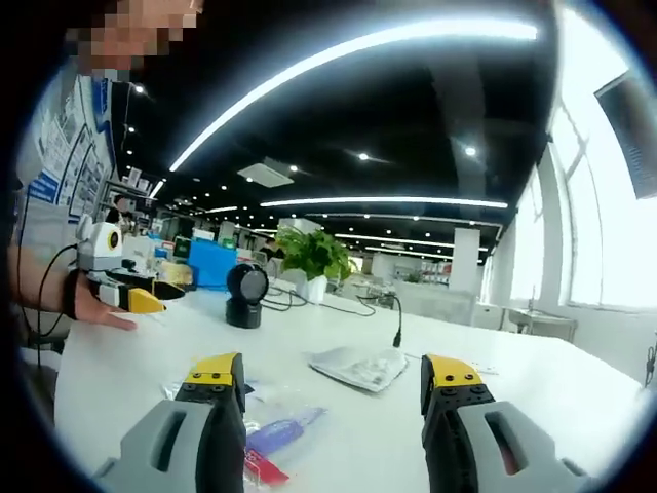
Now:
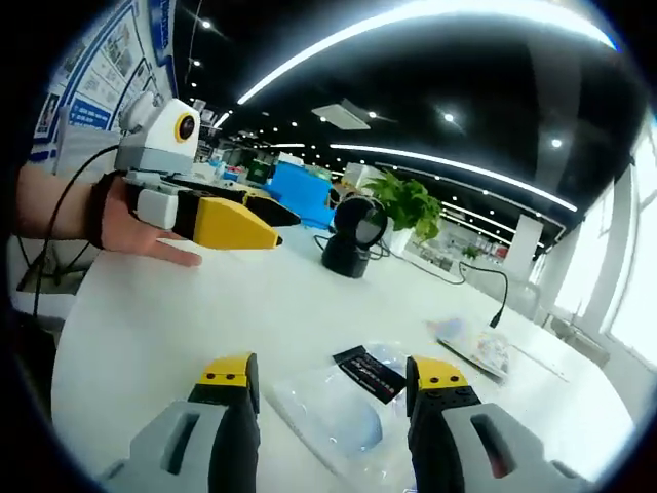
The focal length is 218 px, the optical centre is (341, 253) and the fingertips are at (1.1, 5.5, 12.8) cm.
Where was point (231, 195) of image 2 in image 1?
[145, 282]
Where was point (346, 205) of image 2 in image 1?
[232, 272]
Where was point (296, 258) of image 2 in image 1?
[204, 318]
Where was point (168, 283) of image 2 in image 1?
[119, 341]
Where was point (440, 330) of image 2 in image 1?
[316, 358]
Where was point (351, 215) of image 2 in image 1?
[236, 279]
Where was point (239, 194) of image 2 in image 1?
[150, 281]
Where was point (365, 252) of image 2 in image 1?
[255, 306]
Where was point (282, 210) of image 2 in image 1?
[173, 288]
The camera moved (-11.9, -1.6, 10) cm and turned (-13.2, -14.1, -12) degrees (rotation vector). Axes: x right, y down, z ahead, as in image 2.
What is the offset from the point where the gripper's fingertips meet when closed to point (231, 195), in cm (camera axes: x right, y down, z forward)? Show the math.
Match in image 1: (145, 282)
Lens distortion: too large to triangulate
Depth ≈ 17.1 cm
Right of the camera ≈ -9.7 cm
Down from the camera ≈ -5.1 cm
From the fingertips = (right, down, depth) - fingertips = (-9.7, -5.1, 17.1) - (1.1, 5.5, 12.8) = (-10.8, -10.6, 4.3) cm
Between the fingers? no
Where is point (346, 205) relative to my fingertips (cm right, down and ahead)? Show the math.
Match in image 1: (232, 272)
Lens distortion: too large to triangulate
Depth ≈ 34.9 cm
Right of the camera = (x - centre x) × depth / focal length = (346 - 341) × 34.9 / 218 = 0.8 cm
Down from the camera = (y - centre y) × depth / focal length = (205 - 253) × 34.9 / 218 = -7.7 cm
From the fingertips = (right, down, depth) - fingertips = (0.8, -7.7, 34.9) - (1.1, 5.5, 12.8) = (-0.3, -13.2, 22.1) cm
Between the fingers? no
